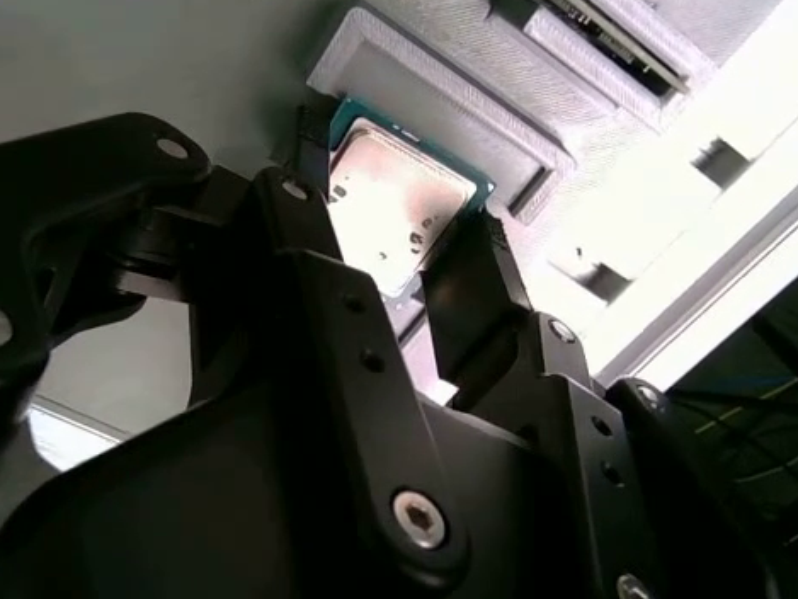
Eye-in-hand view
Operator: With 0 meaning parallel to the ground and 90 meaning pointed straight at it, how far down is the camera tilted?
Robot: about 57°
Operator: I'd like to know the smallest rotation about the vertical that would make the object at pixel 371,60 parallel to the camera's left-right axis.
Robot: about 36°
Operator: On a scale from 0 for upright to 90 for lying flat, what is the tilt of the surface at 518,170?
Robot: about 76°
